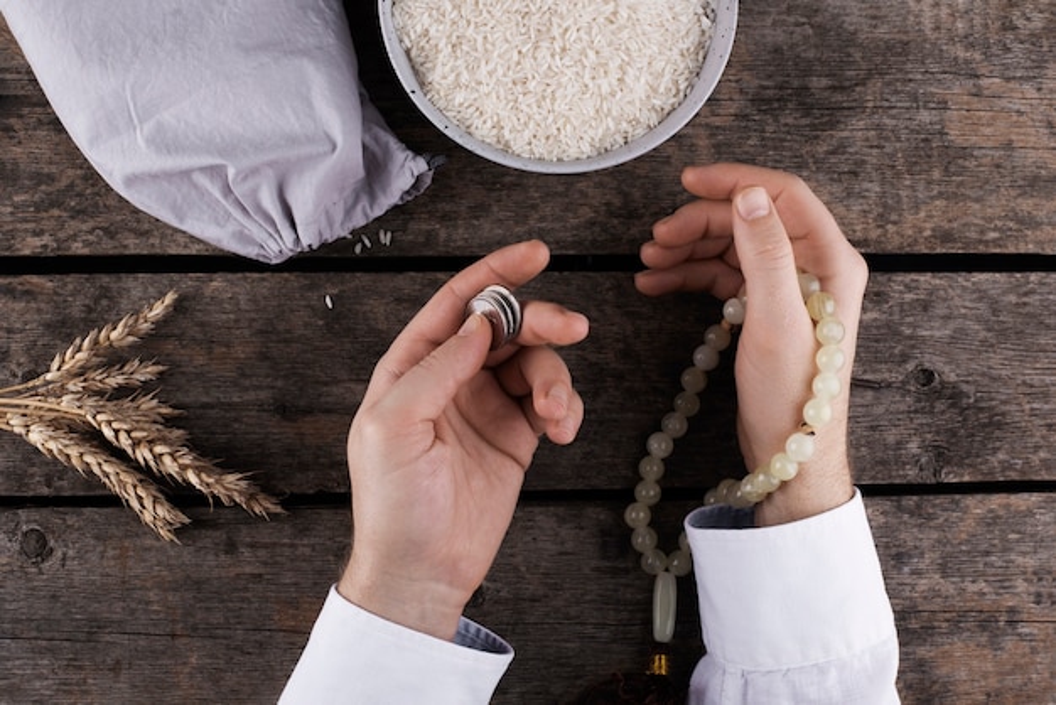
Query: Depth of the shirt cuff seen at (788,587) from the viewer?
Result: roughly 72.5 centimetres
Query: the depth at the pale green bead seen at (665,608)?
Result: roughly 77.8 centimetres
Query: How far from the camera would you say the surface at (444,211) is?
Result: roughly 78.3 centimetres
